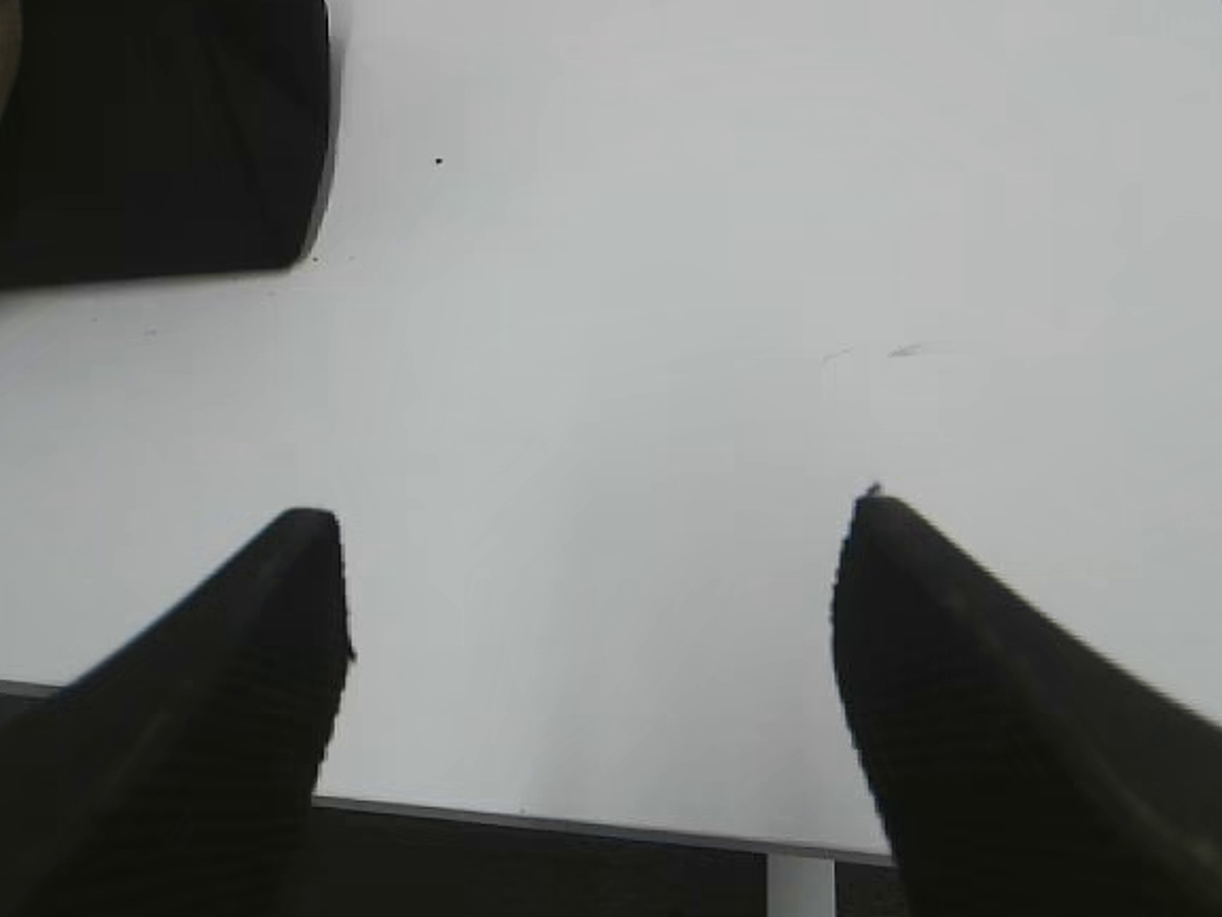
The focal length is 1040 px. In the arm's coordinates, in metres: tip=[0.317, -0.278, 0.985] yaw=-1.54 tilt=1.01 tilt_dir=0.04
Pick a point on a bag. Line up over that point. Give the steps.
Bag: pixel (136, 92)
Spot straight below the gripper: (591, 872)
Gap right in the image ≈ -0.155 m
Gap up in the image ≈ 0.239 m
Image right, in the arm's axes = (cos(yaw), sin(yaw)) = (cos(-1.54), sin(-1.54)) = (0.031, -1.000)
Image up, in the arm's axes = (-sin(yaw), cos(yaw)) = (1.000, 0.031)
Move = gap right × image right + gap up × image up = -0.155 × (0.031, -1.000) + 0.239 × (1.000, 0.031) = (0.234, 0.162) m
New position = tip + move = (0.317, -0.278) + (0.234, 0.162) = (0.551, -0.116) m
Length of the move = √(0.234² + 0.162²) = 0.285 m
Lined up before moving (within 0.02 m)? 0.285 ≥ 0.02, so no
